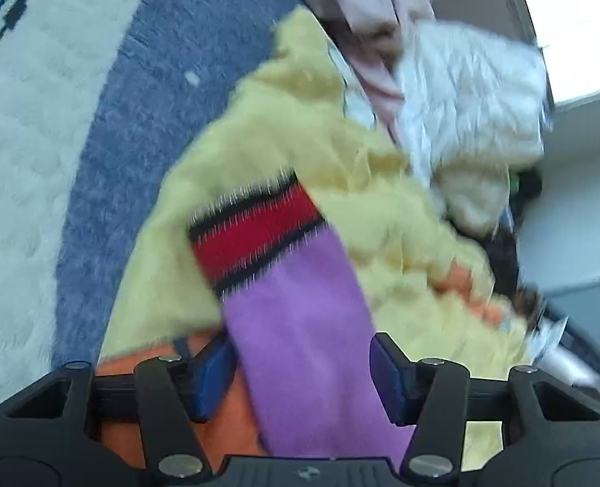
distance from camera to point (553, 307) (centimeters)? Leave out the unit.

228.4

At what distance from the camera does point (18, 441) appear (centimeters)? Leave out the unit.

5.6

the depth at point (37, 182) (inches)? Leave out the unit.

5.1

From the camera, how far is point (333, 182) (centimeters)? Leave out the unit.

25.9

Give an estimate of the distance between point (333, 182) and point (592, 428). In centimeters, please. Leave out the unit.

21.4

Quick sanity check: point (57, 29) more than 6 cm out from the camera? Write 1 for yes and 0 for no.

1

